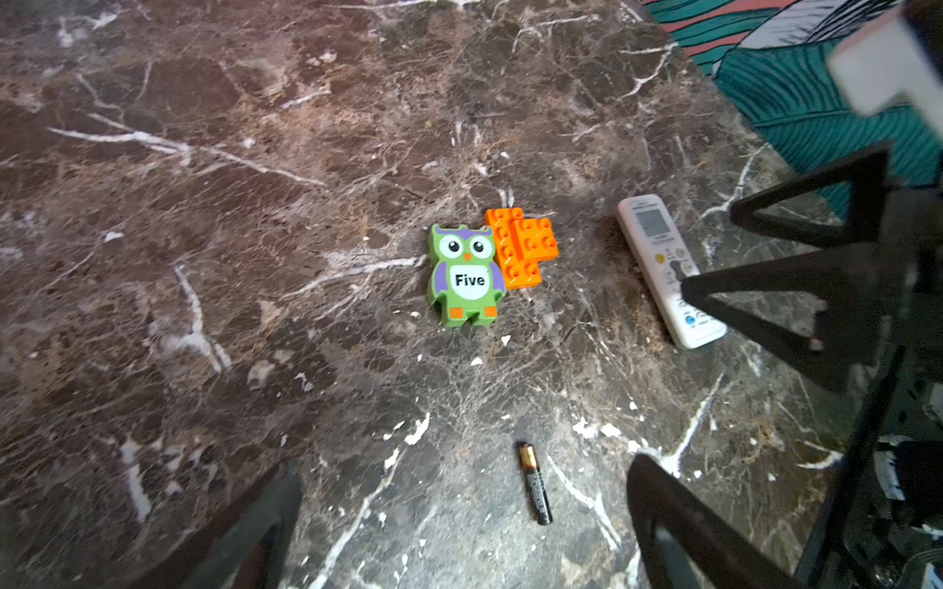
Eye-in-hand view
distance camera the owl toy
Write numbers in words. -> Two hundred thirty-five millimetres
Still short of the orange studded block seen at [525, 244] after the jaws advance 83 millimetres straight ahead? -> Yes
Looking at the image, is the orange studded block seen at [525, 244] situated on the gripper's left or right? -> Right
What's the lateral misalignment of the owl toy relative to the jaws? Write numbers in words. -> Right by six millimetres
